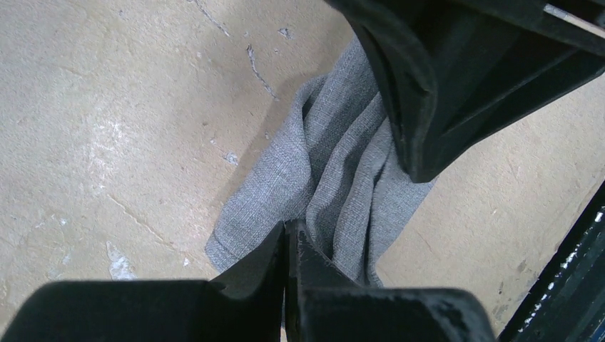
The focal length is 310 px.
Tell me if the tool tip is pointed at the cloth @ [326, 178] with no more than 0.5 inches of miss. no
